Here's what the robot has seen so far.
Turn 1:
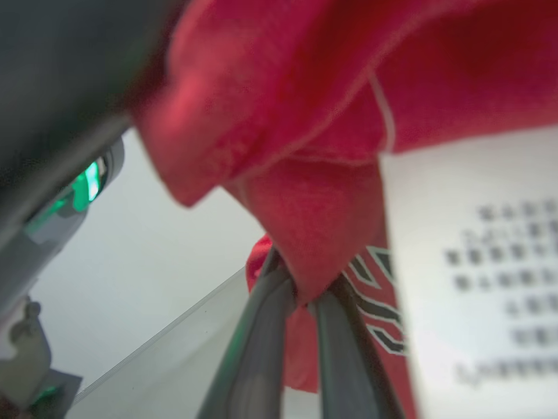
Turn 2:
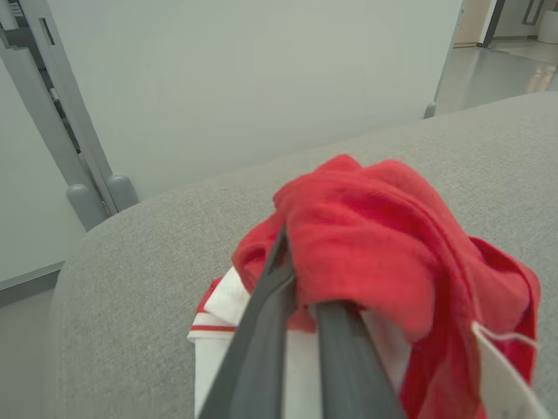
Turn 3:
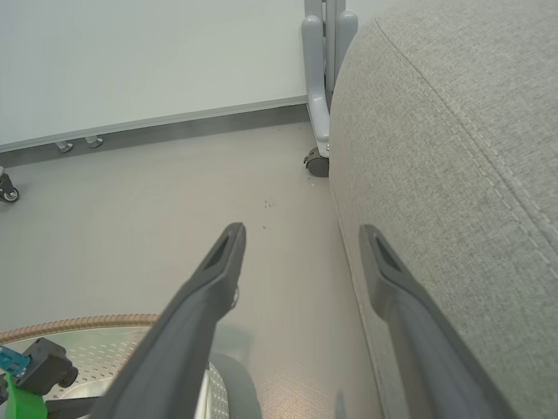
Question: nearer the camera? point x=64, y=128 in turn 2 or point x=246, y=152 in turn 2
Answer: point x=64, y=128 in turn 2

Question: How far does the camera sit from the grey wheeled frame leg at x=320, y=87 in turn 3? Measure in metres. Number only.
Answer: 0.617

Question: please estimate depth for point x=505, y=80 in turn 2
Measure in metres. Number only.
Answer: 2.291

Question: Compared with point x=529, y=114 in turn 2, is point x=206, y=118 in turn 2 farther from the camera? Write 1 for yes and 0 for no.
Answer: 1

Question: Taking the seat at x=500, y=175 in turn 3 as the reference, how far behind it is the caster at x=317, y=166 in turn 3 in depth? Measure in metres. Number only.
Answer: 0.447

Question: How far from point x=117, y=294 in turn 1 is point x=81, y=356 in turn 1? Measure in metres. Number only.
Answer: 0.148

